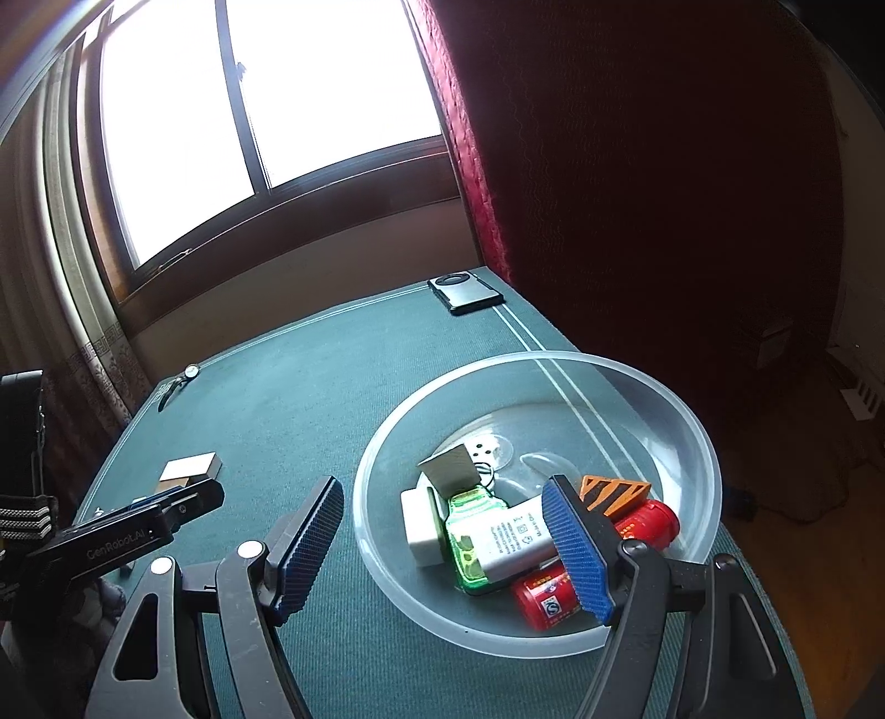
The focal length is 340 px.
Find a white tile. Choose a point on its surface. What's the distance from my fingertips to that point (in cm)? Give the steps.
Where the fingertips would meet: pixel (447, 483), depth ≈ 12.9 cm
White tile: pixel (421, 522), depth ≈ 17.6 cm
Forward = object depth − fingertip depth = 17.6 − 12.9 = 4.7 cm
Right of the fingertips ≈ -1.4 cm
Down from the fingertips ≈ 3.6 cm
Distance = √(forward² + right² + down²) = √(4.7² + (-1.4)² + 3.6²) = 6.1 cm
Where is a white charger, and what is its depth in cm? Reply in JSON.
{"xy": [515, 539], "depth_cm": 14.6}
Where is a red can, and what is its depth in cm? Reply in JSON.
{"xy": [647, 522], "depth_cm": 14.2}
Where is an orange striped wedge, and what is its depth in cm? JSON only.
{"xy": [614, 492], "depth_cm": 16.3}
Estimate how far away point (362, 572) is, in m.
0.188
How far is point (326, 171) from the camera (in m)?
0.685
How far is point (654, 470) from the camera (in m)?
0.197
